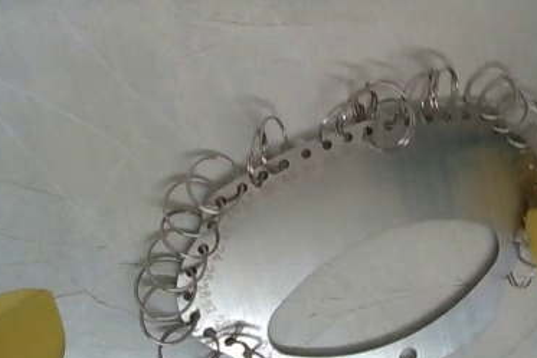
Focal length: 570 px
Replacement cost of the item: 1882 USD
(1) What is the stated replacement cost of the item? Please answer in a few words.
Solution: 1882 USD
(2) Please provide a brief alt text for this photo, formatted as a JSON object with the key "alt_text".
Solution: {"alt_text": "A flat object with an oval opening and small rings along its edge, resting on a scratched grey surface."}
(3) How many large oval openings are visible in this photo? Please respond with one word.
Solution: One
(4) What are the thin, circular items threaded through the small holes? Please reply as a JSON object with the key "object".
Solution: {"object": "metal rings"}
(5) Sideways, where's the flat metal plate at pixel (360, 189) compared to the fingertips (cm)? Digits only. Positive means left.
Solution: -0.9
